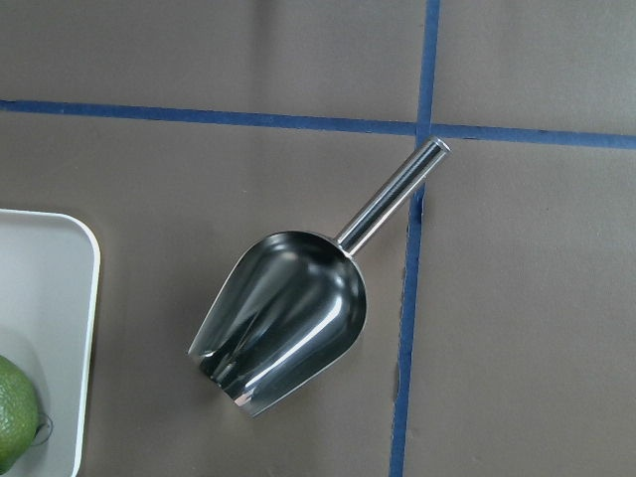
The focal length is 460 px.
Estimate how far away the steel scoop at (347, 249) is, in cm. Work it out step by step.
True size: about 23.7 cm
Endpoints: (214, 383), (448, 149)
Apparent size = sqrt((448 - 214)^2 + (383 - 149)^2) = 331 px
Depth = focal length * true size / apparent size = 460 * 23.7 / 331 = 32.9 cm
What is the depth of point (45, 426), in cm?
36.4
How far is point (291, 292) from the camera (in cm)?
32.6
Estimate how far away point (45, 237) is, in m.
0.367
